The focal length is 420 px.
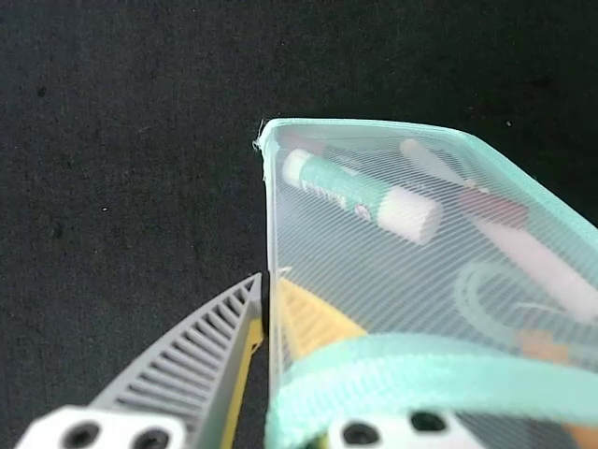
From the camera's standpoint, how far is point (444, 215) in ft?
0.639

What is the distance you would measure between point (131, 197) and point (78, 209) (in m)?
0.030

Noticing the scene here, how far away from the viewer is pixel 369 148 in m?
0.212

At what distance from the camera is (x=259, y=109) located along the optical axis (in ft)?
0.725

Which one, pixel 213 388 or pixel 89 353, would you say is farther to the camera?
pixel 89 353

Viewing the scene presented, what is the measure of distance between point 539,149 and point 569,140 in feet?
0.052

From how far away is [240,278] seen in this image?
24.2cm

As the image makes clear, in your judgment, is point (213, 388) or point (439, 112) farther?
point (439, 112)

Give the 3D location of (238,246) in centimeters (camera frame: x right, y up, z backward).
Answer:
(-2.8, -1.6, -23.9)

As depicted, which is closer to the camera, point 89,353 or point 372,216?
point 372,216

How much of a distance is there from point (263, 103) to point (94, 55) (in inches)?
3.46

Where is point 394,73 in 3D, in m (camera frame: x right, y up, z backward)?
(0.053, 0.074, -0.216)

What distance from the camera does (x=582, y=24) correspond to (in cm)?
20.9

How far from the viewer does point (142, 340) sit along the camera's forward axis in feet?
0.830

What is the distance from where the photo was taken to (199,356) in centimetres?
9.6

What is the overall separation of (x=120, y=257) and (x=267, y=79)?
0.421 ft

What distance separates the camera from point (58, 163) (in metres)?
0.229

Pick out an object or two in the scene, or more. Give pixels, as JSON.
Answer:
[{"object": "pouch", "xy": [373, 281]}, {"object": "green glue stick", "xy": [360, 196]}, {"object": "white pen", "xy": [551, 271]}]
